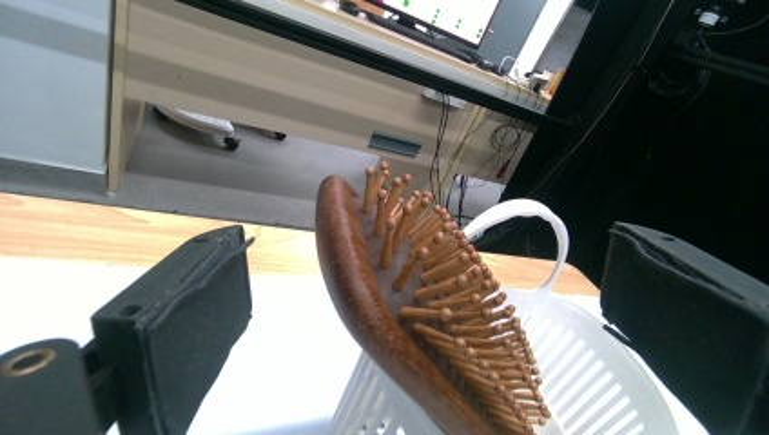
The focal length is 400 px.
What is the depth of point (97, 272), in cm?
25.6
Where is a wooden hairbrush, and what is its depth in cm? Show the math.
Location: (430, 321)
Endpoints: (366, 350), (485, 265)
Apparent size = sqrt((485 - 366)^2 + (350 - 265)^2) = 146 px
Physical size: about 4.0 cm
Distance = focal length * physical size / apparent size = 400 * 4.0 / 146 = 11.0 cm
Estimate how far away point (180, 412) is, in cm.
6.5
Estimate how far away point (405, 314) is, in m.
0.10
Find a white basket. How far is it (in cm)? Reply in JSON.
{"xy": [599, 390], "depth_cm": 23.4}
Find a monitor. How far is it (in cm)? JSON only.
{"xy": [457, 19], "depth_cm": 159.4}
